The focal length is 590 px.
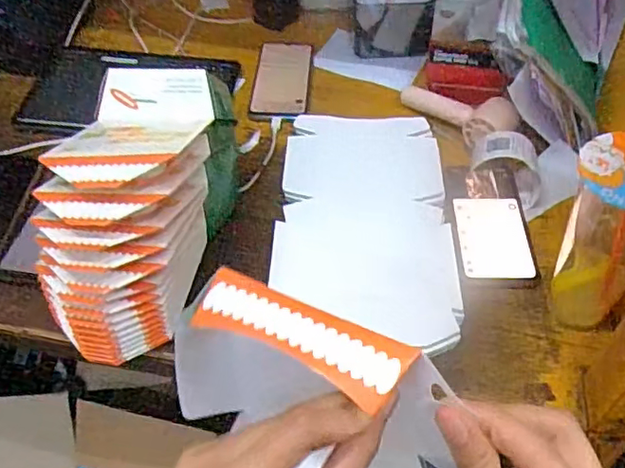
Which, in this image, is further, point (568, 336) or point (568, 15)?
point (568, 15)

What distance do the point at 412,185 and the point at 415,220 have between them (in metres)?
0.053

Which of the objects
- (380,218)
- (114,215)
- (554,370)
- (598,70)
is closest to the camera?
(114,215)

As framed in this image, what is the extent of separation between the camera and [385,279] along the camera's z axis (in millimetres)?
568

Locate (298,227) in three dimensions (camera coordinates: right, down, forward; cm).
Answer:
(-1.4, -0.6, 61.3)

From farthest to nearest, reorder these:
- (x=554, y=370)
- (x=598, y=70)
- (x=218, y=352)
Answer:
(x=598, y=70) → (x=554, y=370) → (x=218, y=352)

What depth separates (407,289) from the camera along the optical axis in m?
0.557

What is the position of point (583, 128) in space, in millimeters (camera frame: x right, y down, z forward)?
(312, -122, 658)

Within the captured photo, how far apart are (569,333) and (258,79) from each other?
0.501 m

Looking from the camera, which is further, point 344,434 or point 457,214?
point 457,214

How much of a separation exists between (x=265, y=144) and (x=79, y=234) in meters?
0.303

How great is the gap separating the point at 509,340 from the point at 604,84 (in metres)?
0.353

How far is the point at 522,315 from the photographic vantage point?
0.553 meters

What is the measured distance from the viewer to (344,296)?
0.554 meters

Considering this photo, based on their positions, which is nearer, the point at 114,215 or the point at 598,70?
the point at 114,215

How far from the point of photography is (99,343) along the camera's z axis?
50.7 centimetres

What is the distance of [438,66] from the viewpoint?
73.5cm

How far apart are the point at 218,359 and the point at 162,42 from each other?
0.648 m

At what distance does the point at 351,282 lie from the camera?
565 millimetres

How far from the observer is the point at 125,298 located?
0.482 meters

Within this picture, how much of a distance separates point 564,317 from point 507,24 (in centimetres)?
30.6

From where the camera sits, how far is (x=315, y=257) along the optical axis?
0.586m

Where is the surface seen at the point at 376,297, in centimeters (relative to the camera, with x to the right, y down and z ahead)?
(6.1, 6.1, 55.3)
